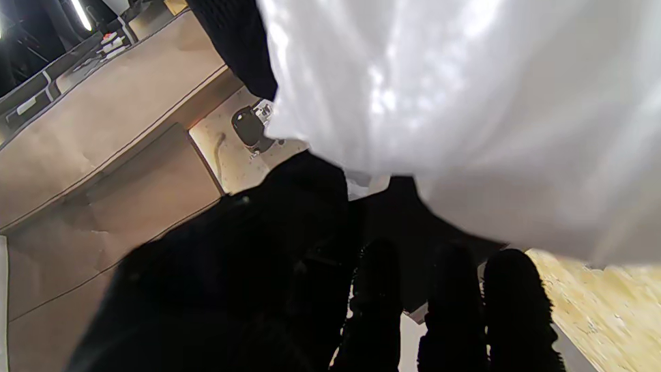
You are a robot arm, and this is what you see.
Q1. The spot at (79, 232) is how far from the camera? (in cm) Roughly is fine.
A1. 76 cm

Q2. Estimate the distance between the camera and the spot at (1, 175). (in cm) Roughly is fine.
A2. 87 cm

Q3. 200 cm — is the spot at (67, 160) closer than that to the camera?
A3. Yes

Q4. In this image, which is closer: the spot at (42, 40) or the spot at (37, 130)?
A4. The spot at (37, 130)

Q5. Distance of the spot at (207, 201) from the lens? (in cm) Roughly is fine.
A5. 74 cm

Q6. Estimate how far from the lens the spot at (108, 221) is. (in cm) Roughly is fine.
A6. 76 cm

